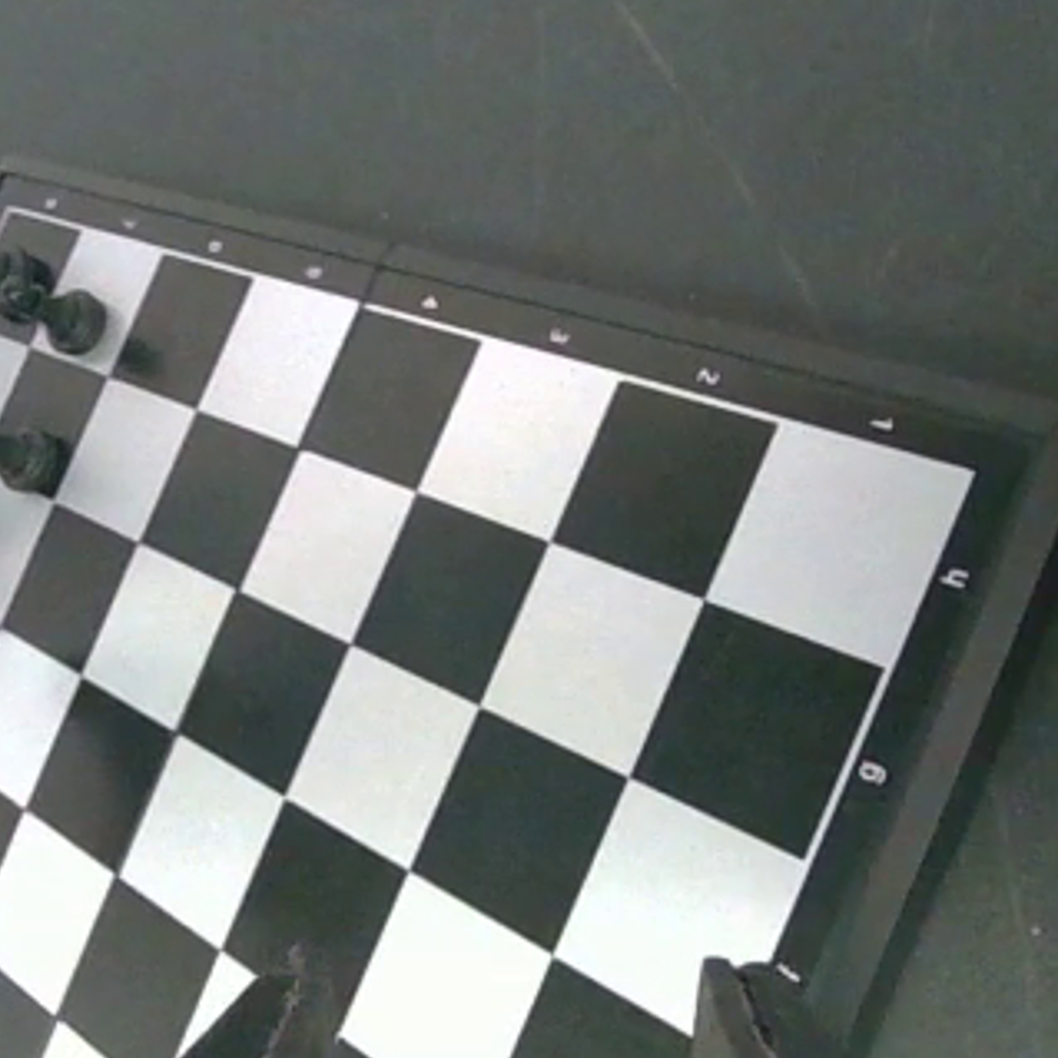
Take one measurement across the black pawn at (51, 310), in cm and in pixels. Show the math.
Actual size ~ 2.4 cm
Opposite edges: (0, 285), (101, 335)
Size in pixels = sqrt((101 - 0)**2 + (335 - 285)**2) = 113 px
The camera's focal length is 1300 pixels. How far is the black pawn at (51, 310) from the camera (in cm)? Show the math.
Distance = focal length * actual size / size in pixels = 1300 * 2.4 / 113 = 27.6 cm
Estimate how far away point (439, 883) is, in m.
0.224
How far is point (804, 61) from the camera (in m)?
0.244
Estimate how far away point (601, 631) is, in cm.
22.0
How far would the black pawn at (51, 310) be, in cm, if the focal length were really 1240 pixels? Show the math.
Distance = focal length * actual size / size in pixels = 1240 * 2.4 / 113 = 26.3 cm
